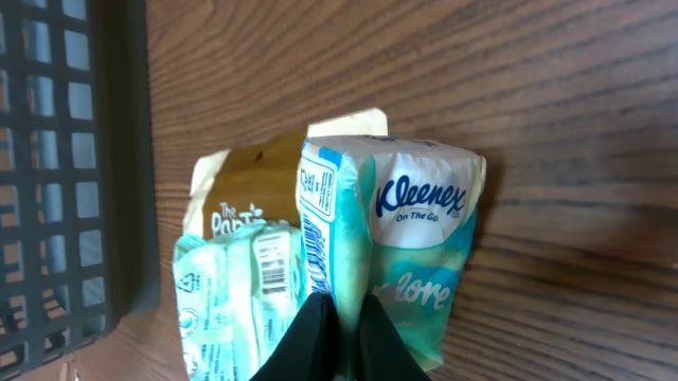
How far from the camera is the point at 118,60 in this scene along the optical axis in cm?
26.9

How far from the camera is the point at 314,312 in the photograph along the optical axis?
0.079 meters

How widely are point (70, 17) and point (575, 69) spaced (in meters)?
0.305

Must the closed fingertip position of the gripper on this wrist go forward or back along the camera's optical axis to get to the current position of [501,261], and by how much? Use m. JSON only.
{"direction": "forward", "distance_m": 0.019}

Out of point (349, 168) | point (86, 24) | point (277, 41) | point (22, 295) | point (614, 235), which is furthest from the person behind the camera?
point (86, 24)

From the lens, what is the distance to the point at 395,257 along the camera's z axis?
0.090 meters

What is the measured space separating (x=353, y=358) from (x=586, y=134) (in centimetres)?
8.8

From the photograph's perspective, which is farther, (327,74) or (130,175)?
(130,175)

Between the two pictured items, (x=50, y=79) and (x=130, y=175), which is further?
(x=130, y=175)

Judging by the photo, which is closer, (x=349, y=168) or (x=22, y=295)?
(x=349, y=168)

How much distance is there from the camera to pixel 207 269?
0.159 metres

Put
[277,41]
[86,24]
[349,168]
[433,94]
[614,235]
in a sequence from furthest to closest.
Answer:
[86,24] > [277,41] > [433,94] > [614,235] > [349,168]

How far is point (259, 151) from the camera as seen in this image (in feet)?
0.628

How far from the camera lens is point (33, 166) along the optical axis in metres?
0.225

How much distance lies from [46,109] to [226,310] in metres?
0.202

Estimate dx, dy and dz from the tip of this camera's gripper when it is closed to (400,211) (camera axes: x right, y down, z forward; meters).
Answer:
(0.016, -0.029, -0.011)

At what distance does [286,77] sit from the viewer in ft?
0.588

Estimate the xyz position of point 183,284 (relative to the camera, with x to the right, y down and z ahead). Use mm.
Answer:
(-73, 43, 160)

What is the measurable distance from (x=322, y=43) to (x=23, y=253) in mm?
235

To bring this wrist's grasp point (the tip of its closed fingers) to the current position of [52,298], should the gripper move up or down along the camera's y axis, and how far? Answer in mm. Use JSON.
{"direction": "down", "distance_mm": 41}

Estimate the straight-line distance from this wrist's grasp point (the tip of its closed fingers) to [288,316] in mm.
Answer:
49

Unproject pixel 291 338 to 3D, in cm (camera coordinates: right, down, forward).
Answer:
(-1.0, 2.9, 6.9)

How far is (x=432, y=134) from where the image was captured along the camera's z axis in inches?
5.02

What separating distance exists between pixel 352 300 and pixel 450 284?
0.041 metres

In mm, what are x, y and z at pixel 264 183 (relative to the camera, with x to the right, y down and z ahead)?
(-38, -4, 172)

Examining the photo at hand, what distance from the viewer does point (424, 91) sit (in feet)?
0.423

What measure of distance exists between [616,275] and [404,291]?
59 millimetres
